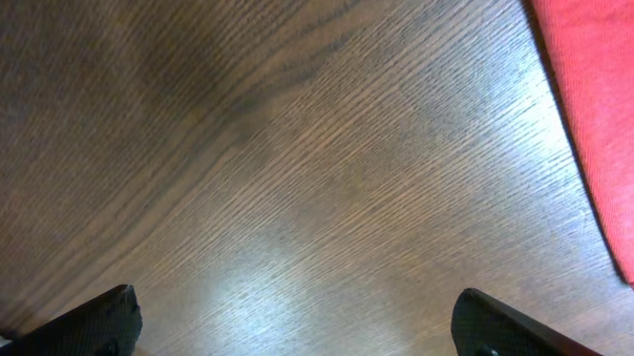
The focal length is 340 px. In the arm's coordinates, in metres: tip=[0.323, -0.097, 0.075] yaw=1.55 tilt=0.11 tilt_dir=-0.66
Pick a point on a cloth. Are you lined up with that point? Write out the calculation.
Cloth: at (587, 18)
Where the gripper would land: (308, 164)
Error right in the picture ≈ 0.102 m
Error up in the picture ≈ 0.067 m
Picture right, in the arm's axes = (cos(yaw), sin(yaw)) = (cos(1.55), sin(1.55)) = (0.021, 1.000)
Picture up, in the arm's axes = (-sin(yaw), cos(yaw)) = (-1.000, 0.021)
Move = error right × picture right + error up × picture up = 0.102 × (0.021, 1.000) + 0.067 × (-1.000, 0.021) = (-0.065, 0.103) m
Target = tip + move = (0.323, -0.097) + (-0.065, 0.103) = (0.258, 0.006) m
Length of the move = √((-0.065)² + 0.103²) = 0.122 m
Lined up (within 0.02 m)? 0.122 ≥ 0.02, so no
